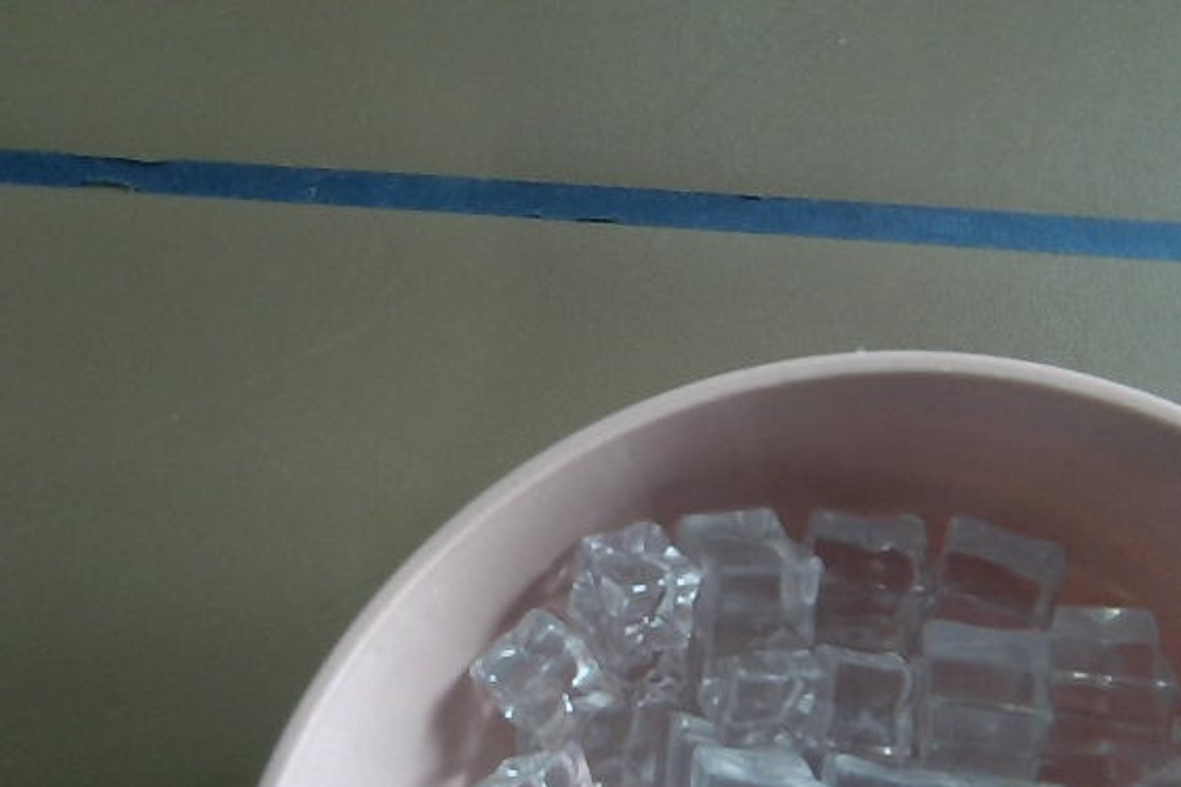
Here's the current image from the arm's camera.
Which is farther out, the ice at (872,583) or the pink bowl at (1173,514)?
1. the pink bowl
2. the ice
2.
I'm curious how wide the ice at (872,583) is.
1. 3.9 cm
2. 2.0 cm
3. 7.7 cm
2.
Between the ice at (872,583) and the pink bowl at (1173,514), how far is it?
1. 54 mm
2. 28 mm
1.
